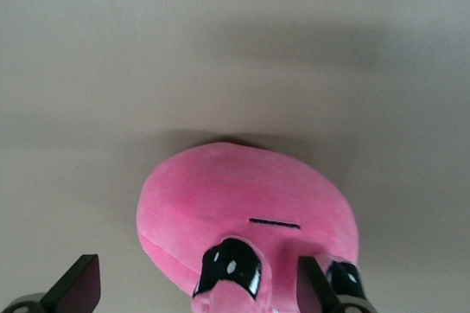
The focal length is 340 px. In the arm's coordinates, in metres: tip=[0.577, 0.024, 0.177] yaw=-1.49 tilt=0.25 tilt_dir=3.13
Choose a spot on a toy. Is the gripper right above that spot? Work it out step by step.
Toy: at (229, 214)
Where the gripper would land: (205, 212)
Offset right in the image ≈ 0.015 m
Offset up in the image ≈ 0.000 m
Image right, in the arm's axes = (cos(yaw), sin(yaw)) = (cos(-1.49), sin(-1.49)) = (0.081, -0.997)
Image up, in the arm's axes = (-sin(yaw), cos(yaw)) = (0.997, 0.081)
Move = offset right · image right + offset up · image up = 0.015 · (0.081, -0.997) + 0.000 · (0.997, 0.081) = (0.001, -0.015) m
New position = tip + move = (0.577, 0.024) + (0.001, -0.015) = (0.578, 0.009) m
Distance to move = √(0.001² + (-0.015)²) = 0.015 m
Lined up (within 0.02 m)? 0.015 < 0.02, so yes
